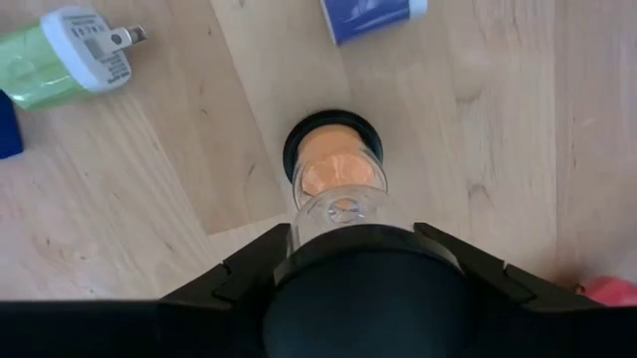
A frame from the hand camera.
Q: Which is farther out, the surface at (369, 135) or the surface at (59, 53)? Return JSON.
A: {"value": "surface at (369, 135)"}
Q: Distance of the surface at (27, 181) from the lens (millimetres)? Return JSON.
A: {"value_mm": 161}
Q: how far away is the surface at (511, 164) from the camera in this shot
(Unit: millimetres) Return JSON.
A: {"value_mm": 167}
